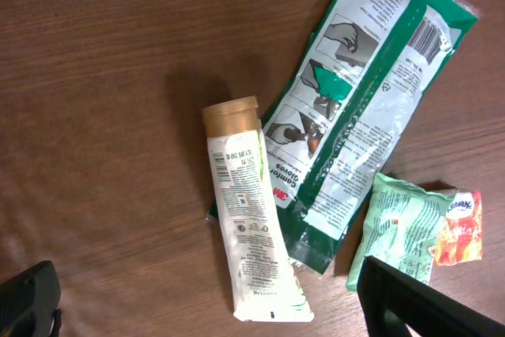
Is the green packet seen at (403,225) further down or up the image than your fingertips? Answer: Up
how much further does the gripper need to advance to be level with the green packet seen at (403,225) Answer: Roughly 0.169m
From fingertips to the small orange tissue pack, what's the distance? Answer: Roughly 0.343m
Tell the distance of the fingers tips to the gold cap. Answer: Roughly 0.164m
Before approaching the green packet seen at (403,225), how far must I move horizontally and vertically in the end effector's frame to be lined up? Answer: Right by 0.188m, down by 0.106m
